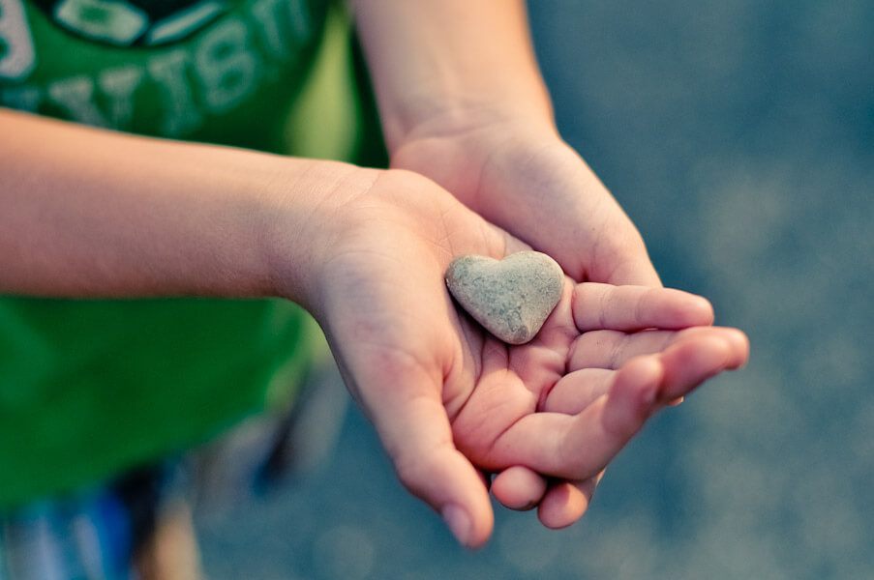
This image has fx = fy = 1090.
In three-dimensional space, how far apart are the heart-shaped rock located at <507, 292> and the point at <589, 231>? Roughly is fine. About 4 cm
The heart-shaped rock located at <507, 292> — depth? Roughly is fine. About 34 cm
How far away from the viewer does the point at <589, 231> sit? Roughly is fine. About 35 cm
what is distance between the point at <128, 3> and the point at <301, 224>
Roughly is fine. About 10 cm
